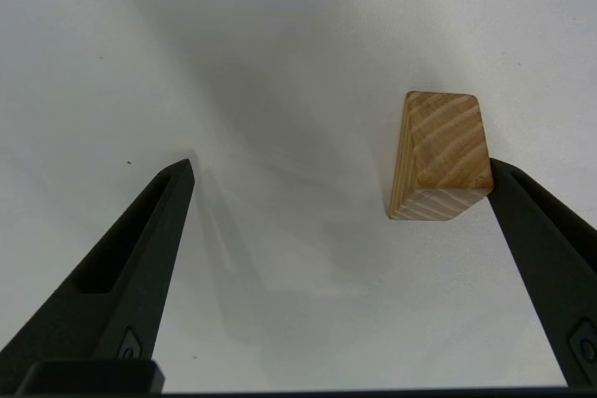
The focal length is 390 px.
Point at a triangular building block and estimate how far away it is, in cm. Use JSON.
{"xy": [441, 153], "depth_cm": 12.2}
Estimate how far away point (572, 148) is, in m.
0.142
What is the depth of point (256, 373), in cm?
17.7
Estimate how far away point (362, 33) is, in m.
0.121
